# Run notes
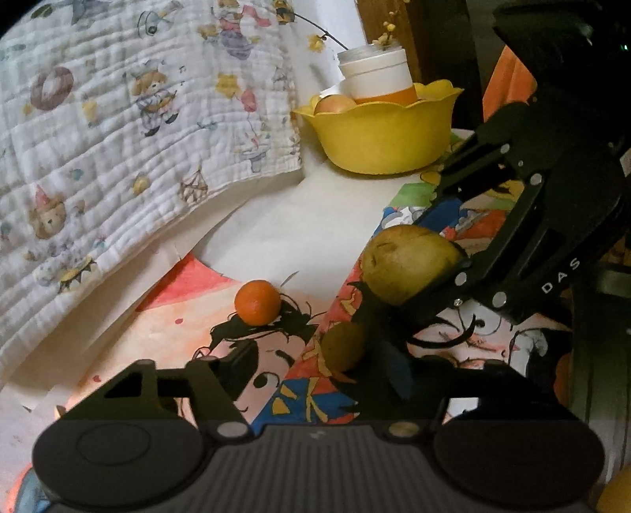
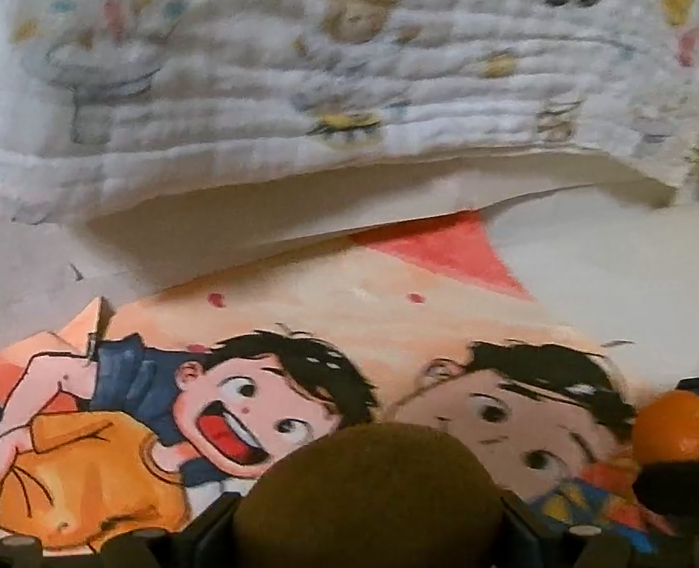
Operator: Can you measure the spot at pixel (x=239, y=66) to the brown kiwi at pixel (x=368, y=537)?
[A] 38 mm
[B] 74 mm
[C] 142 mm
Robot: C
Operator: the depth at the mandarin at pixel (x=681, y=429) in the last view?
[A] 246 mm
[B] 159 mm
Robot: B
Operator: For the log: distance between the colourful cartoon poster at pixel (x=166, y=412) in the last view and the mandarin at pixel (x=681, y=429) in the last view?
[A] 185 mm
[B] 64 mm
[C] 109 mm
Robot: A
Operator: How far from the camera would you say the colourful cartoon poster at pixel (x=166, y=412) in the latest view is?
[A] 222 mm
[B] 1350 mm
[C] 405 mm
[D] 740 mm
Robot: A
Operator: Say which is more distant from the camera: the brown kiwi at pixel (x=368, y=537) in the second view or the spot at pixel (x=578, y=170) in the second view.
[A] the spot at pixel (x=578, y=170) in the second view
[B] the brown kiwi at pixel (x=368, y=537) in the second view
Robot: A
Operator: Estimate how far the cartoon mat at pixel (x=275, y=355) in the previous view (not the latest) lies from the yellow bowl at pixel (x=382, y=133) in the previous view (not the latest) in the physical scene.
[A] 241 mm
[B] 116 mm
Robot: A
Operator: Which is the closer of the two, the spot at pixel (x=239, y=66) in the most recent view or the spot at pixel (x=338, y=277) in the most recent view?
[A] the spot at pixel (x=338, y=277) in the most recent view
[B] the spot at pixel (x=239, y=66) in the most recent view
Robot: B
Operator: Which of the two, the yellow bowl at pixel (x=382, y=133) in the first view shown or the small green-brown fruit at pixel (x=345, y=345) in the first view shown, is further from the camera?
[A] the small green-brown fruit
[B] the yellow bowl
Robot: B
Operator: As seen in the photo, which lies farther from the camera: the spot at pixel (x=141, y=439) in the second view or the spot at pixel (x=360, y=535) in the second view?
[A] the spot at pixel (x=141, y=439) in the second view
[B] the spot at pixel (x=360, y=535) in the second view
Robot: A
